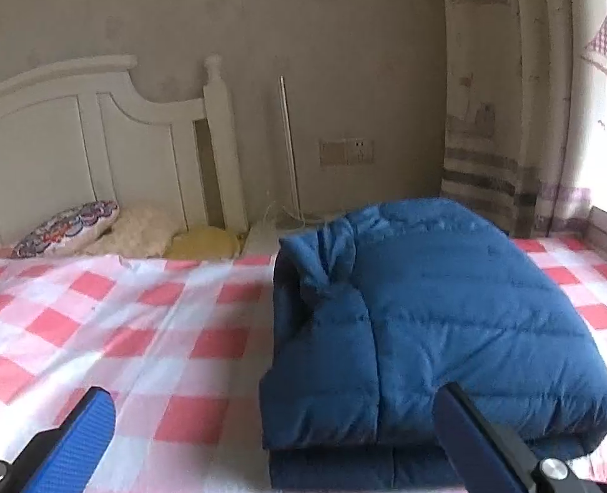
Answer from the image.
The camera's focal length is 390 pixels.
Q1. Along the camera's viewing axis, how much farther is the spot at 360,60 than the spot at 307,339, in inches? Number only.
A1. 36.2

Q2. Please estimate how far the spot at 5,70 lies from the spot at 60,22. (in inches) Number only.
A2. 12.3

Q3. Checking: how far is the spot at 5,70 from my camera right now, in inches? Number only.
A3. 42.0

